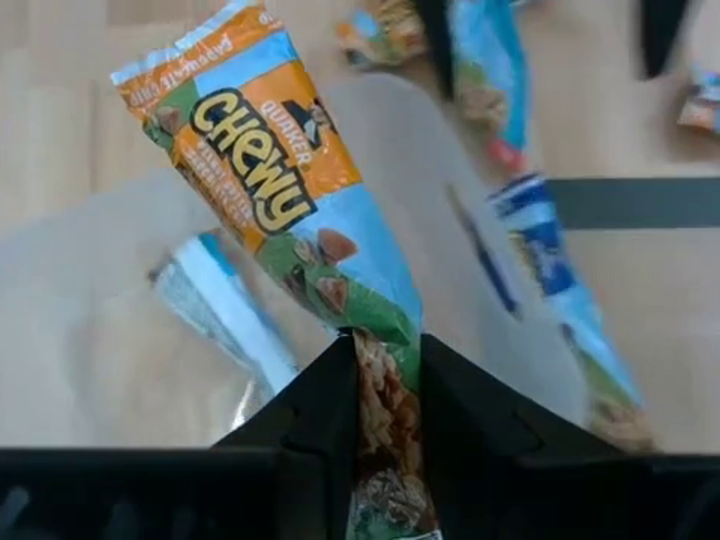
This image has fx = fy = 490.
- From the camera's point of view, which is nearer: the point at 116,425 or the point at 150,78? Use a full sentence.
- Comparing how far the point at 116,425 and the point at 150,78 are from the camera, the nearer is the point at 150,78.
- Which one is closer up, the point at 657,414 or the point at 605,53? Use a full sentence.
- Weighing the point at 657,414 against the point at 605,53 for camera distance, the nearer is the point at 657,414.
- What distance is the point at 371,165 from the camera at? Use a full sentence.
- From where the picture was taken, the point at 371,165 is about 24.9 cm away.
